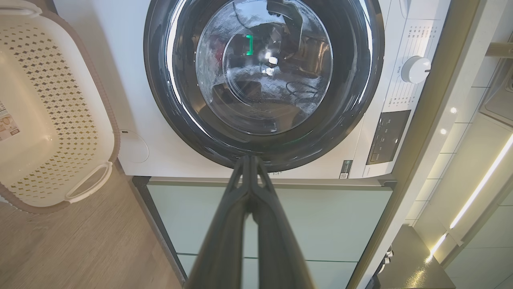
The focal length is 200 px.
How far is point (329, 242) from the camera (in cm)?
72.1
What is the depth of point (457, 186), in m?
1.099
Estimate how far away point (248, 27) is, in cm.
40.7
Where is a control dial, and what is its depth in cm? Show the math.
Location: (415, 69)
Endpoints: (411, 83), (419, 56)
Span in pixels = √((419 − 411)² + (83 − 56)²) = 28 px
Actual span ≈ 5.5 cm
Distance = focal length × actual span / span in pixels = 200 × 5.5 / 28 = 39.3 cm
